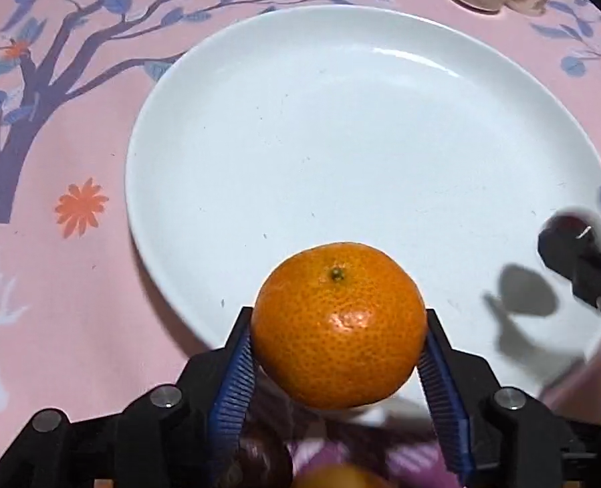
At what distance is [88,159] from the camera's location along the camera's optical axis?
206mm

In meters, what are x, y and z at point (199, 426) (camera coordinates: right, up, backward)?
(-0.020, -0.035, -0.072)

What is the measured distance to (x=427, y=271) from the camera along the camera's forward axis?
0.183 metres

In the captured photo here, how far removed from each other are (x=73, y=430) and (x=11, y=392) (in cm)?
11.7

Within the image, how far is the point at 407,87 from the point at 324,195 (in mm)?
106

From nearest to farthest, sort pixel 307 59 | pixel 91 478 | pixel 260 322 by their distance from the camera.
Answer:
pixel 91 478 < pixel 260 322 < pixel 307 59

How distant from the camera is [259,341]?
0.336 ft

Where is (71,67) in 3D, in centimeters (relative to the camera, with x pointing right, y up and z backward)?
(-16.9, 12.3, -24.5)

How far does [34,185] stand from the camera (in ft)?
0.649

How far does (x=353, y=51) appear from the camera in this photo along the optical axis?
24.9cm

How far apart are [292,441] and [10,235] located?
0.176m

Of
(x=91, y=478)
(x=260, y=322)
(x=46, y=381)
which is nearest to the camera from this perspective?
(x=91, y=478)

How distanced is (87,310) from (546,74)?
376 mm

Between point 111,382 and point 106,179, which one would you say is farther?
point 106,179

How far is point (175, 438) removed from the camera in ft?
0.228

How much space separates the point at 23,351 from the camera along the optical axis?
0.156 m

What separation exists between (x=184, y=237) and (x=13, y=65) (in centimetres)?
24.8

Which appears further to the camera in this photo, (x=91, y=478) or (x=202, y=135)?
(x=202, y=135)

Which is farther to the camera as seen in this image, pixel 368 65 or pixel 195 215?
pixel 368 65

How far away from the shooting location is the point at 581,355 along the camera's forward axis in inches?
5.27

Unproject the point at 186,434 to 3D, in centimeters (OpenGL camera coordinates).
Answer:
(-2.2, -3.6, -7.0)

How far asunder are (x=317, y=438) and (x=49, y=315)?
0.131 m

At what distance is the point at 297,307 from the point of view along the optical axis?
95 mm
